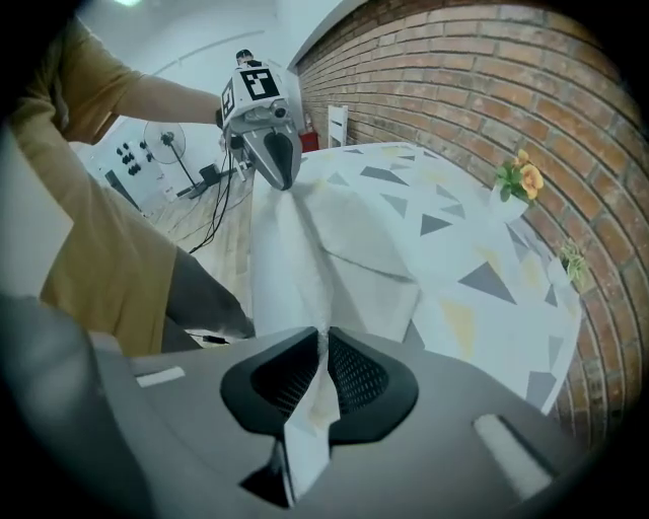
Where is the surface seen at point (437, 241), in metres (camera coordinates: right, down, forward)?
(0.169, -0.017, 0.200)

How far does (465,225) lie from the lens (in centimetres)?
21.6

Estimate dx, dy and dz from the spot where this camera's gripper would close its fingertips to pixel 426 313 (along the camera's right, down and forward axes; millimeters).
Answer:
(117, 14, 37)

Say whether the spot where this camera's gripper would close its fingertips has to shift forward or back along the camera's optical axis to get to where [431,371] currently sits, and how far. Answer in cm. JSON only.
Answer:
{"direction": "back", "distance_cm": 6.2}

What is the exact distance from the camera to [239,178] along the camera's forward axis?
2.078 meters

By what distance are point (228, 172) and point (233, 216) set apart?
4.631 ft

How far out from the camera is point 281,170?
210mm

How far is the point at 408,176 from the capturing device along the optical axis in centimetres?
32.0

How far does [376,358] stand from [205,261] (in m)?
1.559

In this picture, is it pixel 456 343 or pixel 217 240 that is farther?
pixel 217 240

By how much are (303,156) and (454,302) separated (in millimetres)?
518

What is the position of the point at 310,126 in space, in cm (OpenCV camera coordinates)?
(-19.4, -161.9, 160.8)

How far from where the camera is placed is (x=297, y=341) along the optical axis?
0.081 metres

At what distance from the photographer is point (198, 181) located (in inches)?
79.76

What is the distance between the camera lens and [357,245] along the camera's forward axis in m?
0.208

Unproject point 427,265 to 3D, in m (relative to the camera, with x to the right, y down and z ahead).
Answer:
(0.134, 0.016, 0.179)

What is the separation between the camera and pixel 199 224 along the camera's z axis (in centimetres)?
149.5

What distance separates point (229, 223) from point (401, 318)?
68.01 inches

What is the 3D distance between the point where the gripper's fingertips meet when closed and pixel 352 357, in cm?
4.0

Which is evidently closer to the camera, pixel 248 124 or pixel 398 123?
pixel 248 124

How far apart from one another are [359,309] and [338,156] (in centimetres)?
43.5

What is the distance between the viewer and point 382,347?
0.233 ft

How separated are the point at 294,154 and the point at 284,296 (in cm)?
21.7

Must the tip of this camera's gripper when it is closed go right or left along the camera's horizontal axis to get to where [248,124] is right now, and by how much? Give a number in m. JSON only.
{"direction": "left", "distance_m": 0.106}

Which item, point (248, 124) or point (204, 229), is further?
point (204, 229)

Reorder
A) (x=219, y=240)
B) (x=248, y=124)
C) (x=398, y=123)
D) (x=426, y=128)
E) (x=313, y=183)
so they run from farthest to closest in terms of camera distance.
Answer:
(x=219, y=240)
(x=398, y=123)
(x=426, y=128)
(x=313, y=183)
(x=248, y=124)

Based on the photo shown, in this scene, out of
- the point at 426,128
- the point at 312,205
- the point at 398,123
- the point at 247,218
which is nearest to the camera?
the point at 312,205
